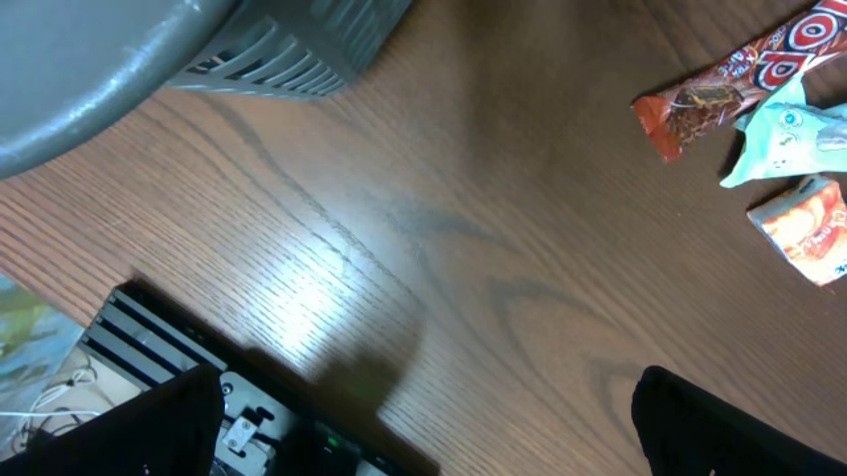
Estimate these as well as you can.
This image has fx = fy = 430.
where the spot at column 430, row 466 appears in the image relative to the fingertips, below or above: Below
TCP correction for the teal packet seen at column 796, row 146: Right: 246 millimetres, then up: 3 millimetres
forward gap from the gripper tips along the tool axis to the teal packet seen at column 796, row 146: 212 millimetres
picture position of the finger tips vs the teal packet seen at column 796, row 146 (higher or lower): Lower
